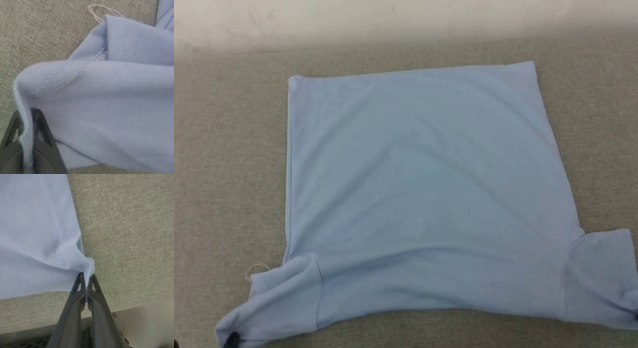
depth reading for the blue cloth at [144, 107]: 5.4 in.
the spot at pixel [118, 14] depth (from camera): 5.8 in.
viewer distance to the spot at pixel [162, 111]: 5.9 in.
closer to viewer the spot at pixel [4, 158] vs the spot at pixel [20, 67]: The spot at pixel [4, 158].
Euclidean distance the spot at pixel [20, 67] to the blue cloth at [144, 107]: 3.2 in.
